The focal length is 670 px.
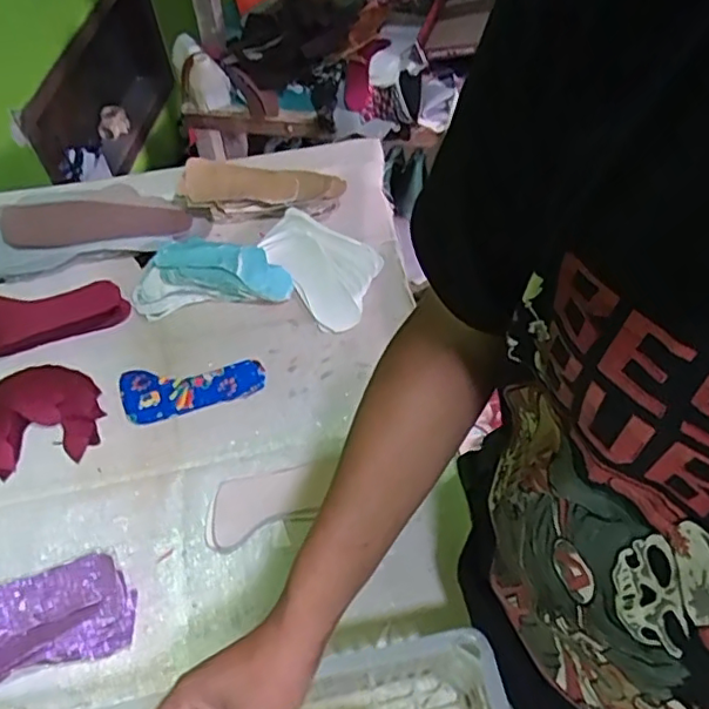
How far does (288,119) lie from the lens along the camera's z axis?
1255mm

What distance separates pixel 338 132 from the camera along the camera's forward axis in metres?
1.239

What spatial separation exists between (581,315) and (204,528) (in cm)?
56.5

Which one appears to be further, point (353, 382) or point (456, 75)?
point (456, 75)

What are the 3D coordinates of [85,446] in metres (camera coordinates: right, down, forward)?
(-0.318, 0.109, 0.786)

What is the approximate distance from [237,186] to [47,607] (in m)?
0.589

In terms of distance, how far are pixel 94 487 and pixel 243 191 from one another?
449mm

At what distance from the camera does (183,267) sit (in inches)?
35.10

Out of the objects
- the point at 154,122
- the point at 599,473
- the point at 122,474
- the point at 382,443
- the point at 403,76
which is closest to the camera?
the point at 599,473

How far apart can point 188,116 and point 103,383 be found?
62.8cm

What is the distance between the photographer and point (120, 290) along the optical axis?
0.907m

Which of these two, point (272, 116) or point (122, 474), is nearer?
point (122, 474)

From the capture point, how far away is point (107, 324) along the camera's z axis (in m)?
0.873

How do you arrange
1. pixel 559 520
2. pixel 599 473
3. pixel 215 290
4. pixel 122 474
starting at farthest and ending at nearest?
pixel 215 290 → pixel 122 474 → pixel 559 520 → pixel 599 473

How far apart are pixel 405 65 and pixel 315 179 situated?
39.6 cm

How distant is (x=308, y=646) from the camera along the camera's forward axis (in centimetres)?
47.1

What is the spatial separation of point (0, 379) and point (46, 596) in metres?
0.302

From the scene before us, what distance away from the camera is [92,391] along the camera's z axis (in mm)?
824

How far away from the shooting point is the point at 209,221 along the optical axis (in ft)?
3.164

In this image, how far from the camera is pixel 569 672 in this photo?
0.407 meters

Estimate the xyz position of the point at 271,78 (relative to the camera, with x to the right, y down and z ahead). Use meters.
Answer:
(-0.155, -0.517, 1.245)

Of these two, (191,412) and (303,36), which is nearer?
(191,412)

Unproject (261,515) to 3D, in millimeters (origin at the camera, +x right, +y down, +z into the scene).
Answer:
(-104, 180, 740)
